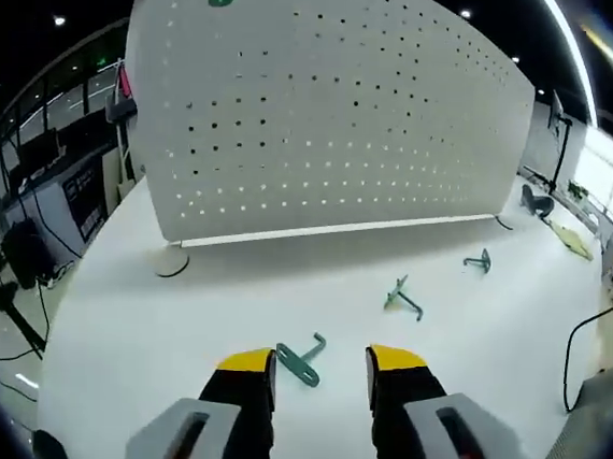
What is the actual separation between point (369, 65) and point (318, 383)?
31.8 cm

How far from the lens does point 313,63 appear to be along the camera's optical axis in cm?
19.5

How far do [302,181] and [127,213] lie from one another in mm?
366

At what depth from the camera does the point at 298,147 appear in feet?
0.813

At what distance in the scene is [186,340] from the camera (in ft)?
0.558

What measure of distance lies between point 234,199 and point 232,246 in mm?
64

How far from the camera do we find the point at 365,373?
15.7 cm

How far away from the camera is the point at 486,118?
0.270m

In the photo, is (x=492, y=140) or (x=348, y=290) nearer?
(x=348, y=290)

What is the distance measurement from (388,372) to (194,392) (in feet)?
0.512

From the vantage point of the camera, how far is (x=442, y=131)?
27.2cm

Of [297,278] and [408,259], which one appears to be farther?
[408,259]

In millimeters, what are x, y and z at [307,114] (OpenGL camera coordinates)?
(0, 126, -227)

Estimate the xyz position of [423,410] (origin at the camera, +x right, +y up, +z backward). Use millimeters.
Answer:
(32, -50, -42)

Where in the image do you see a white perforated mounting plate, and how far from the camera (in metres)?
(332,119), 0.237 metres

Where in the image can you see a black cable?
[569,343]

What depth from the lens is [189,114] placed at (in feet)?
0.634

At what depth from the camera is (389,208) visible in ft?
1.086

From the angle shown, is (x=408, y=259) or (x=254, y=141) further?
(x=408, y=259)
